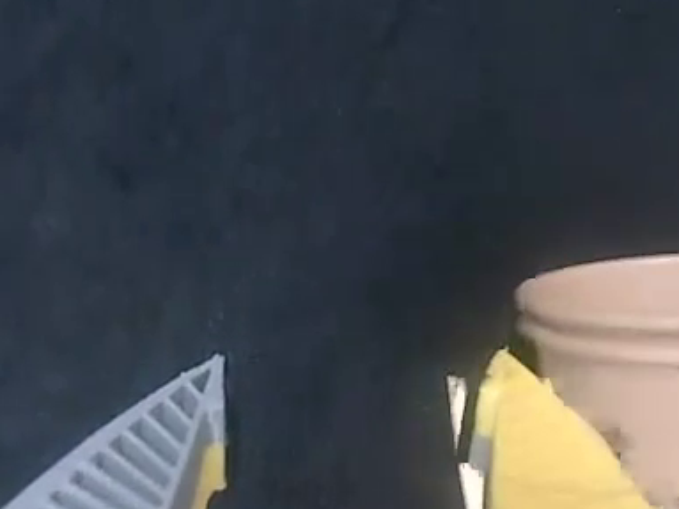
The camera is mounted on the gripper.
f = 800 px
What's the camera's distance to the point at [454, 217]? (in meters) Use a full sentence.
The point at [454, 217] appears at a camera distance of 0.190 m.
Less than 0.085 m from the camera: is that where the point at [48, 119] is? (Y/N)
N.
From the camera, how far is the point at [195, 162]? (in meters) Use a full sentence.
The range from the camera to the point at [195, 162] is 0.186 m.
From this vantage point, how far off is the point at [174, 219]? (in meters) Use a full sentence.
In camera coordinates, the point at [174, 219] has a depth of 0.186 m.
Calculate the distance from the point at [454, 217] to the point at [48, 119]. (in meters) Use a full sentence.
The distance separating the point at [454, 217] and the point at [48, 119] is roughly 0.097 m.
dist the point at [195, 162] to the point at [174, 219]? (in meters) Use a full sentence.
Measured in 3D, the distance from the point at [195, 162] to the point at [174, 219] is 0.014 m.
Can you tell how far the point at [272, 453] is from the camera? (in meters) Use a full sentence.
From where the picture was taken, the point at [272, 453] is about 0.192 m away.
